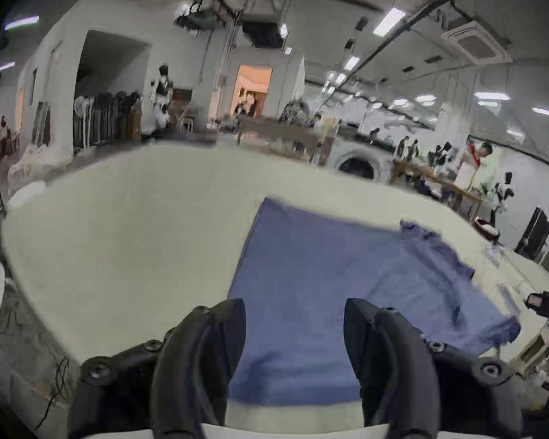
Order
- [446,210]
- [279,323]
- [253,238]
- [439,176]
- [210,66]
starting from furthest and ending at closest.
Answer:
[210,66]
[439,176]
[446,210]
[253,238]
[279,323]

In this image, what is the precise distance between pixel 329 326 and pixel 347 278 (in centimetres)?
11.4

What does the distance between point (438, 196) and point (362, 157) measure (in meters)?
3.52

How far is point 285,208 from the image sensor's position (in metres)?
0.50

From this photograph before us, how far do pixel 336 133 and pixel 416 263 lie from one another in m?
1.35

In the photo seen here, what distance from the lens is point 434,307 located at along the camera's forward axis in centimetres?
26.9

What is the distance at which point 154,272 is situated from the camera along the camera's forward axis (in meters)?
0.26

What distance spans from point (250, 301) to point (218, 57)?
6.72 metres

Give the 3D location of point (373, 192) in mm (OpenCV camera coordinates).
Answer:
(502, -137, 879)

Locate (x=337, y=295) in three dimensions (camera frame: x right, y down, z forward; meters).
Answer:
(0.100, 0.126, 0.286)

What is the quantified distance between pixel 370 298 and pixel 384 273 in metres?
0.09

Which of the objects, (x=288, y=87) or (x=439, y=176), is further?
(x=288, y=87)

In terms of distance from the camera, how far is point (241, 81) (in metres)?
5.29

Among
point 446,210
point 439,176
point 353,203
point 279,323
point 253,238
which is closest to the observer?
point 279,323

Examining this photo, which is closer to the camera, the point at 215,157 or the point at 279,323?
the point at 279,323

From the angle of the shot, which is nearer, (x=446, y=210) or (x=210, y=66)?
(x=446, y=210)

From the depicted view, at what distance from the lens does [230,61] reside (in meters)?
4.89

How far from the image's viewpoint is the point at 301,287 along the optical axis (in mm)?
292

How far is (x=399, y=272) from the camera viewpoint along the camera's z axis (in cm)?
35.5

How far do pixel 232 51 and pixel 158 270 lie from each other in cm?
729.4

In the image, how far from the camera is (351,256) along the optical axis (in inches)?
15.02

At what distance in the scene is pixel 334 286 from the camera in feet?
1.00

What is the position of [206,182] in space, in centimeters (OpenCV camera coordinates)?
(-20.8, -11.1, 55.2)
